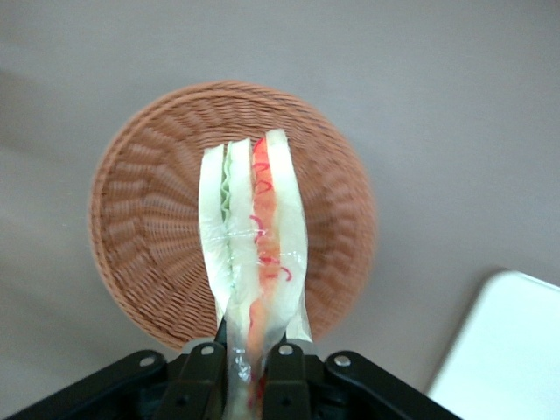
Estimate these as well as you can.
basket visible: Yes.
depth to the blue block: Not found.
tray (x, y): (507, 351)
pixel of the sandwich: (252, 235)
